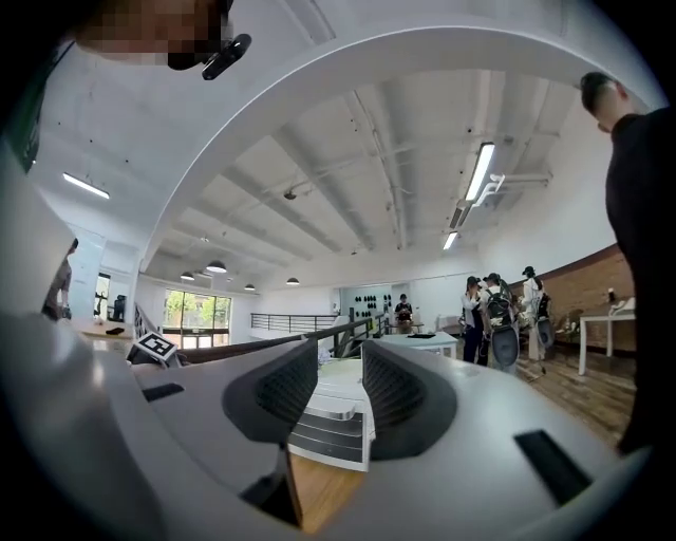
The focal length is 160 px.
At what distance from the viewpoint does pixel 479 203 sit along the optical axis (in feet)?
7.32

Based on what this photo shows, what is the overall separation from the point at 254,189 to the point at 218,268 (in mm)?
2197

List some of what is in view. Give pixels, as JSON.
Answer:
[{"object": "oven", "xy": [332, 416]}]

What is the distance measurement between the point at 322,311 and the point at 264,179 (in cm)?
544.9

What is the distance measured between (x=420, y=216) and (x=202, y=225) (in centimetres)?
667.5

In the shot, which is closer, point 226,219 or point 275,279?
point 226,219

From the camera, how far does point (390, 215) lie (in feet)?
12.96

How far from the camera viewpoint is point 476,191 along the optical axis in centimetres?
202.6

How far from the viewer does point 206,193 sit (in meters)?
2.93

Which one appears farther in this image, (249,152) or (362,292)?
(362,292)

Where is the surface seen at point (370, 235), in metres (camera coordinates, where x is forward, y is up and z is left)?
(5.365, 1.060, -0.953)

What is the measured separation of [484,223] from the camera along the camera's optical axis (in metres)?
3.54

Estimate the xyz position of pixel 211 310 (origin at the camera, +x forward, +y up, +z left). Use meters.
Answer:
(6.693, -2.272, 6.711)

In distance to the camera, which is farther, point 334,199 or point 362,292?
point 362,292

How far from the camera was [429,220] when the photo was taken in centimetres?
411.7

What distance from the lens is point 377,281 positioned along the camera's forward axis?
20.433 feet

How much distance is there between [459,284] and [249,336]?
9.99 meters

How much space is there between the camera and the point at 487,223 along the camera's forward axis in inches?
138.10
